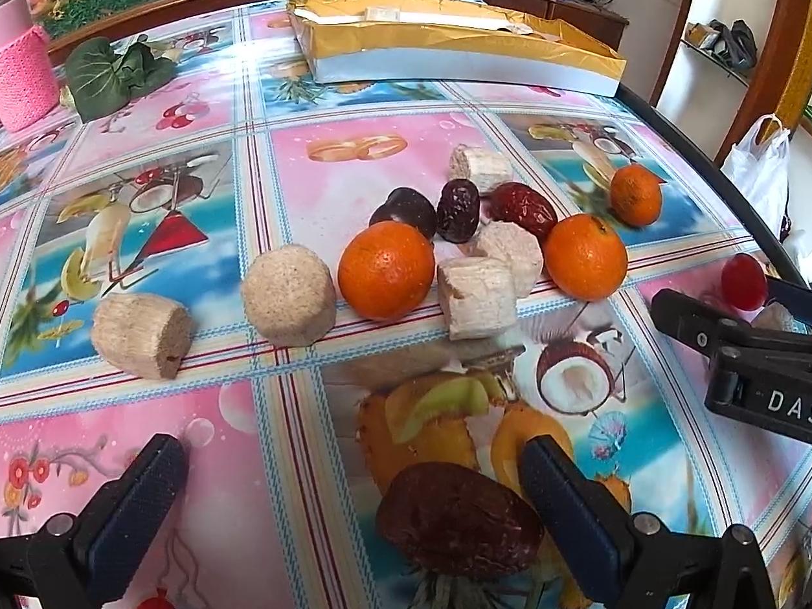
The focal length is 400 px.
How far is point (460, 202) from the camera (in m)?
0.141
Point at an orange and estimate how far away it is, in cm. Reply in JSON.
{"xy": [386, 269], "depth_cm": 11.8}
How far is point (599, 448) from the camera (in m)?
0.110
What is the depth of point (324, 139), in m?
0.202
